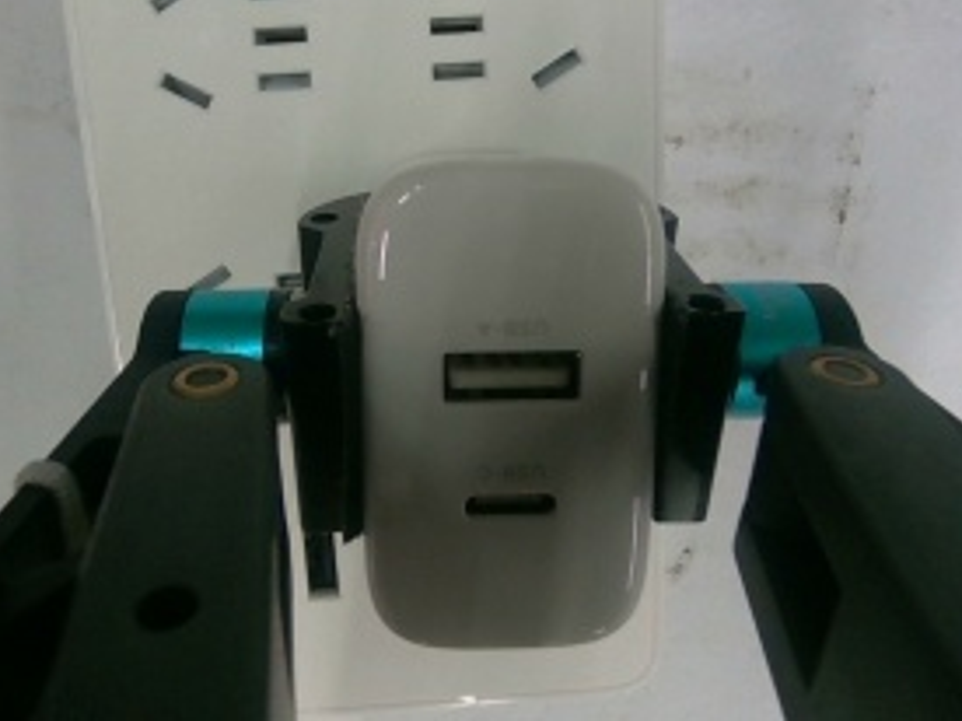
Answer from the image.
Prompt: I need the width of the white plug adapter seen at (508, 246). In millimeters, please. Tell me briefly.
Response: In reality, the white plug adapter seen at (508, 246) is 34 mm wide.

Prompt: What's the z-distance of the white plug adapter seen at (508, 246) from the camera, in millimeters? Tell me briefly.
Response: The white plug adapter seen at (508, 246) sits 86 mm from the camera.

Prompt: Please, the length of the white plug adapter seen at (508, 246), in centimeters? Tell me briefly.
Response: The estimate for the length of the white plug adapter seen at (508, 246) is 5.9 cm.

